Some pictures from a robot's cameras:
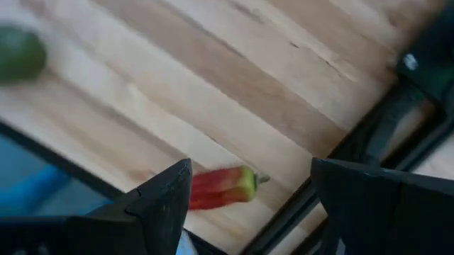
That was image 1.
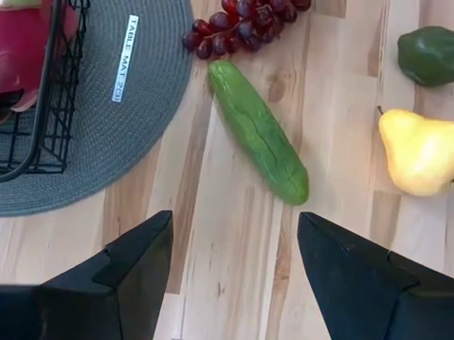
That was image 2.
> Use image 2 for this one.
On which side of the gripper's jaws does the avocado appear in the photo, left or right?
Right
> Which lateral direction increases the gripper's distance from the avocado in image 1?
Right
